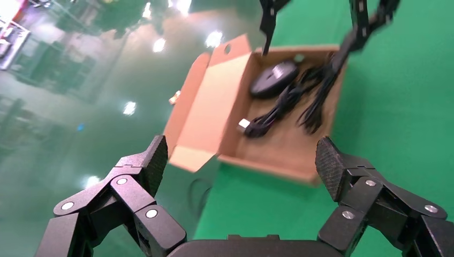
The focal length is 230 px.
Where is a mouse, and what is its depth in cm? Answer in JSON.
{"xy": [272, 78], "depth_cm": 46.0}
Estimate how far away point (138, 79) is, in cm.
208.1
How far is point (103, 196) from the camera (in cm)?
10.4
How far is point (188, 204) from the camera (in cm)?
131.0
